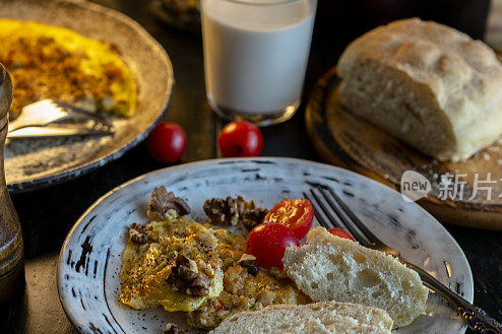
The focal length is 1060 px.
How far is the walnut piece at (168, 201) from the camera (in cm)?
73.5
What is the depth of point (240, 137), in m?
0.845
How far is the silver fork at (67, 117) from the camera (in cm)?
82.7
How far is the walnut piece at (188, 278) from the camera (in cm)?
66.6
